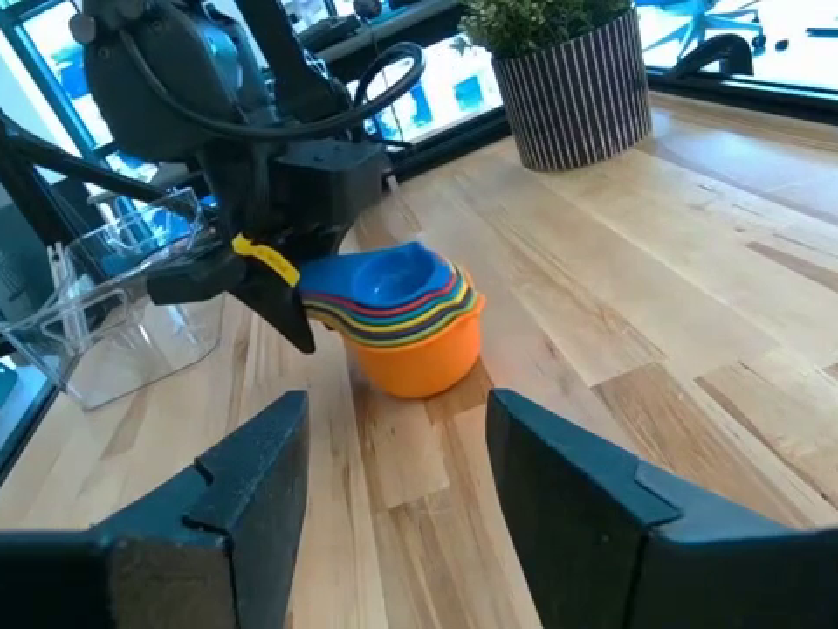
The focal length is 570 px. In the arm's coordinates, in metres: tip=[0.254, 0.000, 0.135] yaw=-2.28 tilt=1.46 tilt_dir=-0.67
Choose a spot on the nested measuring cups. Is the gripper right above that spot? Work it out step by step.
Nested measuring cups: pixel (404, 324)
Where the gripper would land: below the image
Offset right in the image ≈ -0.015 m
Offset up in the image ≈ 0.200 m
Image right, in the arm's axes = (cos(yaw), sin(yaw)) = (cos(-2.28), sin(-2.28)) = (-0.651, -0.759)
Image up, in the arm's axes = (-sin(yaw), cos(yaw)) = (0.759, -0.651)
Move = offset right × image right + offset up × image up = -0.015 × (-0.651, -0.759) + 0.200 × (0.759, -0.651) = (0.162, -0.119) m
Target = tip + move = (0.254, 0.000) + (0.162, -0.119) = (0.416, -0.119) m
Distance to move = √(0.162² + (-0.119)²) = 0.201 m
Lined up (within 0.02 m)? 0.201 ≥ 0.02, so no
